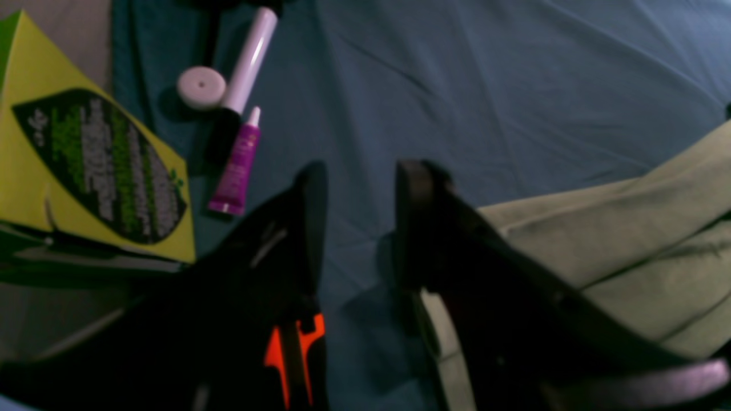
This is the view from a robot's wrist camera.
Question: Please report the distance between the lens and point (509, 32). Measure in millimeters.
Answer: Approximately 308 millimeters.

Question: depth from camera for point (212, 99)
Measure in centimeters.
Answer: That's 23.9 centimeters.

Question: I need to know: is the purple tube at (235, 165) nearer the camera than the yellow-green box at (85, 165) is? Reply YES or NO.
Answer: NO

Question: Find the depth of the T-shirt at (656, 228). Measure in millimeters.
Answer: About 270 millimeters.

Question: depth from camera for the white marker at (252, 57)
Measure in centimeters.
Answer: I'd say 24.5 centimeters.

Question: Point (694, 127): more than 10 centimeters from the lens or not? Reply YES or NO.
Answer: YES

